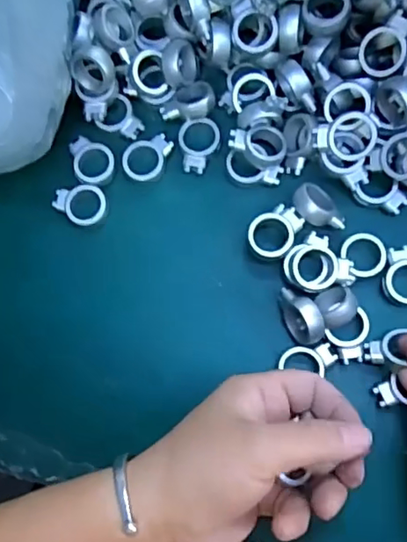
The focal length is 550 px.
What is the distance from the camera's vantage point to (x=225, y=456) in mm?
229

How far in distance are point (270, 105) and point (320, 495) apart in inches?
8.33

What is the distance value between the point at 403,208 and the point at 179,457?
0.20 meters

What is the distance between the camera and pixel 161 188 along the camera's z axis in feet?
1.14

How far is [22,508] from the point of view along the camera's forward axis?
0.830ft

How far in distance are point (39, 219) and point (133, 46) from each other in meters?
0.12

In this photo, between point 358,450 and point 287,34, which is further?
point 287,34

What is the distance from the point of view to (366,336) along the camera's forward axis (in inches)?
12.28

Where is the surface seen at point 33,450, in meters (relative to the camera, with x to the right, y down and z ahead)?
(-0.101, 0.107, 0.320)

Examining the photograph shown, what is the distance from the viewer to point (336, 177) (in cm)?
32.9

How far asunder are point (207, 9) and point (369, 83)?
10.3 centimetres

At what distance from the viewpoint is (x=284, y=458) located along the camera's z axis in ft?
0.77

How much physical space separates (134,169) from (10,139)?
89mm

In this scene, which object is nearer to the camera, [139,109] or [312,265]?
[312,265]

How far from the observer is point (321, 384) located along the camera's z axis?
275 mm

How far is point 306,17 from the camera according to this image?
0.32 meters

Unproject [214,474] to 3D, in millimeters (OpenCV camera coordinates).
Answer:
(5, 86, 229)

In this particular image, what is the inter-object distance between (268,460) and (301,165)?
7.03 inches

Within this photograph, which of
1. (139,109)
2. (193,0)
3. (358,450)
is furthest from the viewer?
(139,109)

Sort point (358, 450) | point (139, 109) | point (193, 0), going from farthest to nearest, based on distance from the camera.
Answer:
point (139, 109) > point (193, 0) > point (358, 450)

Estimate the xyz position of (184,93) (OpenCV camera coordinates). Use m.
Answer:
(-0.012, -0.110, 0.348)

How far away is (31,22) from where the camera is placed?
26.4 cm
